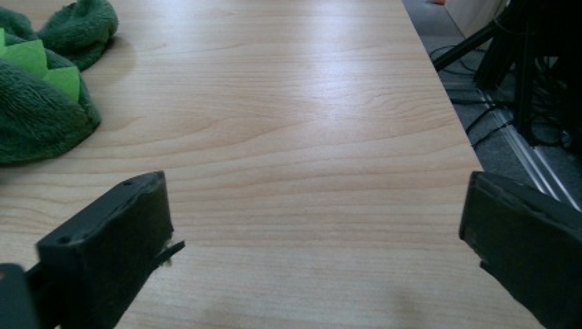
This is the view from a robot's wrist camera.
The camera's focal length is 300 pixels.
Of pixel (216, 28) and pixel (551, 114), the one in front from the camera's view is pixel (216, 28).
Checking pixel (494, 156) against pixel (140, 89), the one with less depth is pixel (140, 89).
From the lens, pixel (387, 211) is about 140 mm away.
The estimated depth of pixel (408, 40) from the camera is 250 mm.
As far as I can tell, pixel (507, 111) is 1204 mm from the camera.
